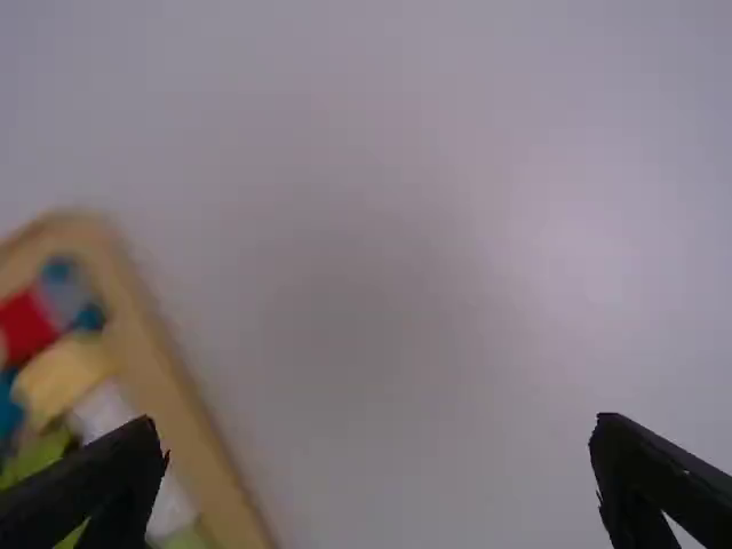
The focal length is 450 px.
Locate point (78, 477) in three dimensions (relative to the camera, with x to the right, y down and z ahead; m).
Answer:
(-0.046, 0.031, 0.069)

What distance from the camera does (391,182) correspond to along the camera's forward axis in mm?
230

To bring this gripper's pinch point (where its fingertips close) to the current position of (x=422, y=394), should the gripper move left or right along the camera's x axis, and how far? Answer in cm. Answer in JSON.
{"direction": "right", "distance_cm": 2.4}

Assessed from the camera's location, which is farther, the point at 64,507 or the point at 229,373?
the point at 229,373

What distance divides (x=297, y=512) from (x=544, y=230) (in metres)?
0.210

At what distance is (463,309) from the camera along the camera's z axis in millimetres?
231

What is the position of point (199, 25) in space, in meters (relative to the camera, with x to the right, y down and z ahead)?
(-0.096, -0.137, 0.240)

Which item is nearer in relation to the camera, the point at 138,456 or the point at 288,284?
the point at 138,456

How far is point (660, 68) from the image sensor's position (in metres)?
0.204

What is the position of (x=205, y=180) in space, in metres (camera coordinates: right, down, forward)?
(-0.095, -0.055, 0.248)

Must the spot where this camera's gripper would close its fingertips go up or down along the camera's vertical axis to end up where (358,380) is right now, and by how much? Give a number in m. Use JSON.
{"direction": "down", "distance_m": 0.021}

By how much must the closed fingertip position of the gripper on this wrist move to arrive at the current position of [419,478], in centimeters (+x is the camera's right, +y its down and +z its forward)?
(2.3, 7.5, 15.0)

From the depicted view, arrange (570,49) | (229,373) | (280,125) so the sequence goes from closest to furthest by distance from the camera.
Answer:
(570,49), (280,125), (229,373)

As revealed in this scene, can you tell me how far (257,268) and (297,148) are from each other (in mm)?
69

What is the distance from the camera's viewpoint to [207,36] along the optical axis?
0.785ft

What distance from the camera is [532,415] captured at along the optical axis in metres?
0.230

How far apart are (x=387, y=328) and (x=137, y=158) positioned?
17.2cm

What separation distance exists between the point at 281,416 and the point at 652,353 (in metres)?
0.198

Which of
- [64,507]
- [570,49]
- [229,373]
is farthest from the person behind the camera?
[229,373]

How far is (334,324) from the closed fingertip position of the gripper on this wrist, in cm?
15.1

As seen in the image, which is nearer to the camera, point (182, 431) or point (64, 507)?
point (64, 507)

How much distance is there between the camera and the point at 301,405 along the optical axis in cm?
25.2

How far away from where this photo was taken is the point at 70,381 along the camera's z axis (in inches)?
10.04

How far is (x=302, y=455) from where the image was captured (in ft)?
0.837

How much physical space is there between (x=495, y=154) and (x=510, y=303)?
0.075 metres

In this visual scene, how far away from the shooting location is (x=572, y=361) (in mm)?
224

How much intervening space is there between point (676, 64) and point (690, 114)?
0.078 feet
